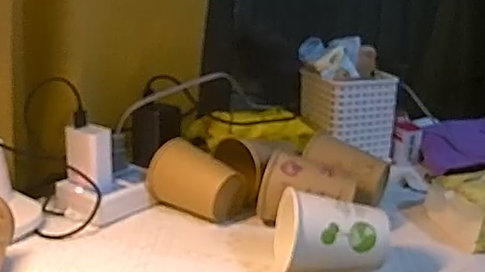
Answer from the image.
Input: If this photo were flipped vertically, which side of the brown paper cup seen at [186, 179] would the white cup seen at [322, 234] appear on, right or left?
[1] left
[2] right
Output: [2]
Input: If you nudge a selection box from the brown paper cup seen at [186, 179] to the white cup seen at [322, 234] on this image using arrow keys, do you press left or right?
[1] left
[2] right
Output: [2]
